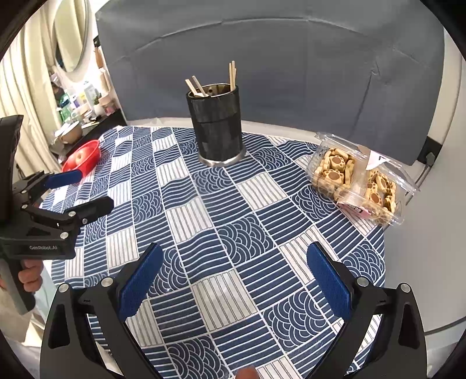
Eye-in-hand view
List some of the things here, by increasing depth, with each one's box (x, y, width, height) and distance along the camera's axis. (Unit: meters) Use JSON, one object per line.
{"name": "blue patterned tablecloth", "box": [42, 127, 343, 252], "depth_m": 0.226}
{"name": "paw-shaped cookie", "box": [369, 192, 13, 14], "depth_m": 0.263}
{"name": "paw-shaped cookie", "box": [333, 184, 17, 17], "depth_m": 0.277}
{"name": "clear plastic cookie box", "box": [307, 133, 112, 91], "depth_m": 0.277}
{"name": "paw-shaped cookie", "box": [375, 173, 13, 21], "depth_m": 0.281}
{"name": "paw-shaped cookie", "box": [323, 169, 21, 16], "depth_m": 0.292}
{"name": "black cylindrical container", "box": [186, 84, 60, 82], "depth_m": 0.313}
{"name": "paw-shaped cookie", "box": [330, 155, 16, 18], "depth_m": 0.316}
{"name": "red plastic bowl", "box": [61, 140, 40, 38], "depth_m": 0.430}

